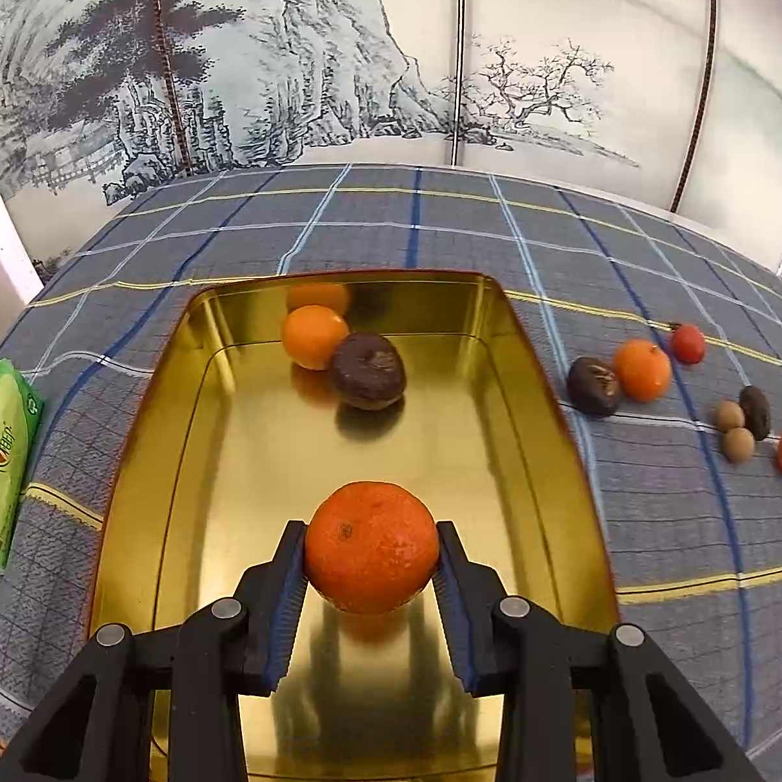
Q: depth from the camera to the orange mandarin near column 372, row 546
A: 9.5 cm
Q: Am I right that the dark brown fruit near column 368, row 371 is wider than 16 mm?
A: yes
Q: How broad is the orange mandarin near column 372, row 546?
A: 3.6 cm
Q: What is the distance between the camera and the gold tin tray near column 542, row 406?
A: 16.1 cm
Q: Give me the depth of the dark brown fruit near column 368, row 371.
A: 19.4 cm
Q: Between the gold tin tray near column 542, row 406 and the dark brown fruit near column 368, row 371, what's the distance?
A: 8.4 cm
